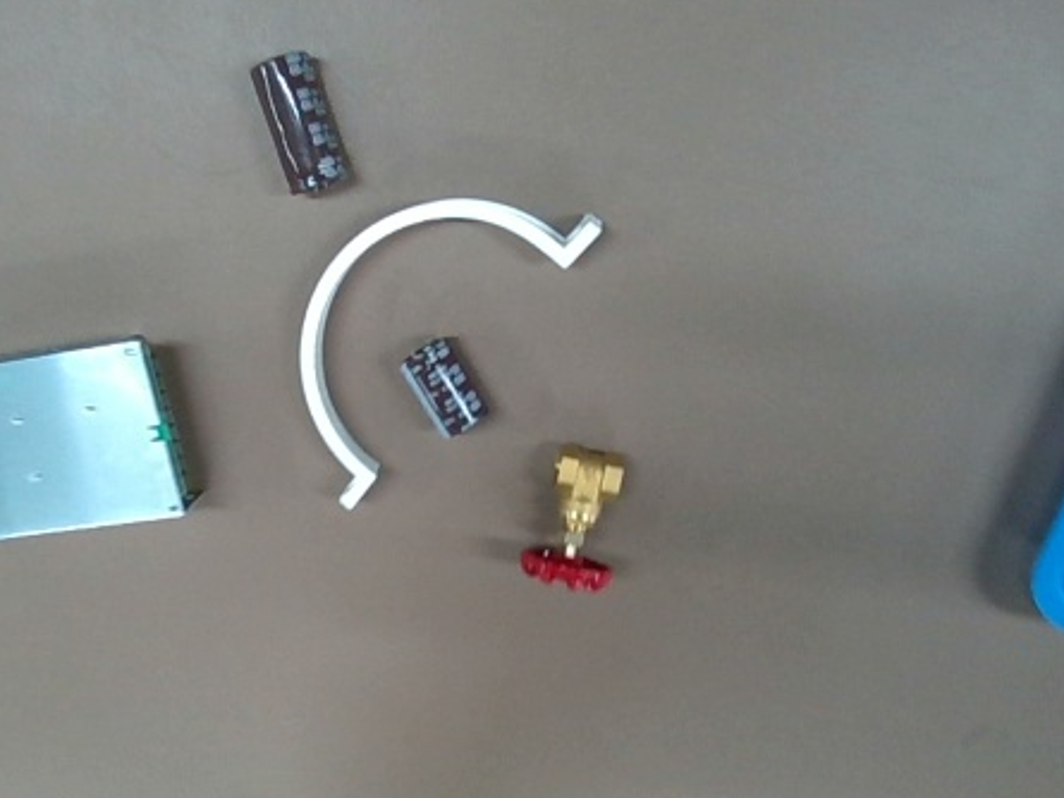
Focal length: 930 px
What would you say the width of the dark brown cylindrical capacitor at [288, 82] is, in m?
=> 0.031m
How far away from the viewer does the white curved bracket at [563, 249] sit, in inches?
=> 17.9in
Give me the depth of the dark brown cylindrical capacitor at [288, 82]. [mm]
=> 435mm
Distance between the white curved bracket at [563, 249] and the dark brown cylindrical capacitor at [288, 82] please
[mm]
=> 153mm
